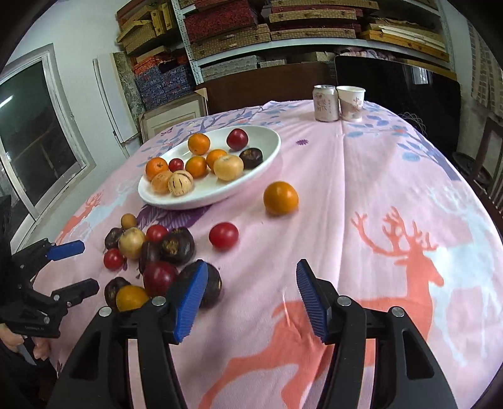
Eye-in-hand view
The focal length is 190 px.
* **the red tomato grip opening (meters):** 0.031
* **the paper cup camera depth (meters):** 0.354
